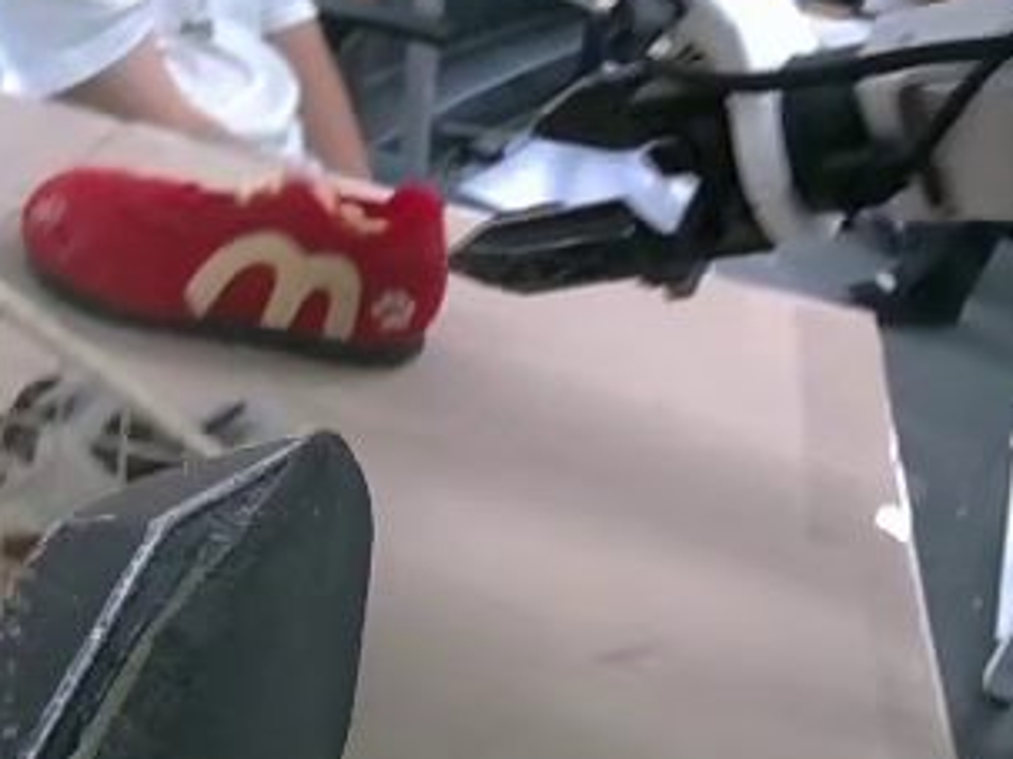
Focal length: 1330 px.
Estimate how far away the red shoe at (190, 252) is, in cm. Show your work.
True size ≈ 16.1 cm
Edge pixels: (25, 233), (447, 282)
Size in the image = √((447 - 25)² + (282 - 233)²) = 425 px
Depth = focal length · true size / size in the image = 1330 · 16.1 / 425 = 50.4 cm
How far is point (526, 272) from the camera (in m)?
0.451
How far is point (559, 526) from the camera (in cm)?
46.6
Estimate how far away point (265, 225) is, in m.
0.488
